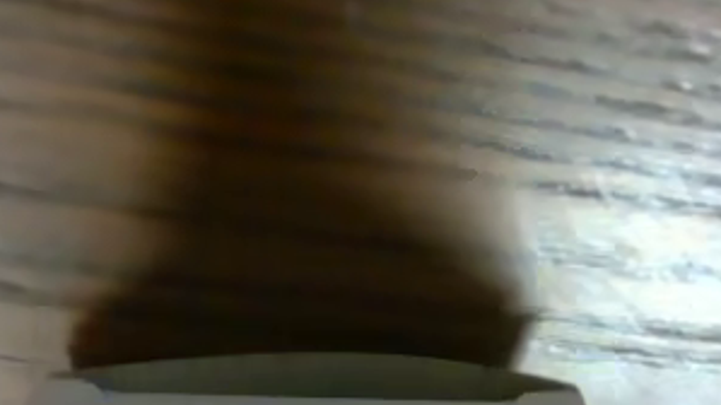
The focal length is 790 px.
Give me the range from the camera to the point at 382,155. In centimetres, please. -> 6.5 cm or so.
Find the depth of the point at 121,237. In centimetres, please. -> The point at 121,237 sits about 6.7 cm away.
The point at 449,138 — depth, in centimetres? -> Its depth is about 6.5 cm.
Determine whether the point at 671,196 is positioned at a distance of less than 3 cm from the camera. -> no
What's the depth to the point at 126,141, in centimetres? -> About 6.2 cm.
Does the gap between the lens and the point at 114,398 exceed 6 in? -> no
